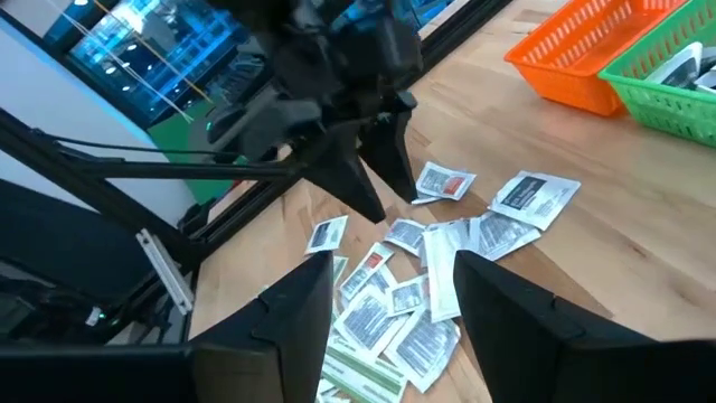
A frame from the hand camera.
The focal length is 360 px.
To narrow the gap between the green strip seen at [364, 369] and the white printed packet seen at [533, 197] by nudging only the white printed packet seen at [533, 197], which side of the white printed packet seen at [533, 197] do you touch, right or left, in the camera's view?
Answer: Right.
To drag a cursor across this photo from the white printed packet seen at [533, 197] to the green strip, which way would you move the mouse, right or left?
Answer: Left.
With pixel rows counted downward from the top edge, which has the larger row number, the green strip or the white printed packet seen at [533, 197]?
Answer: The green strip.
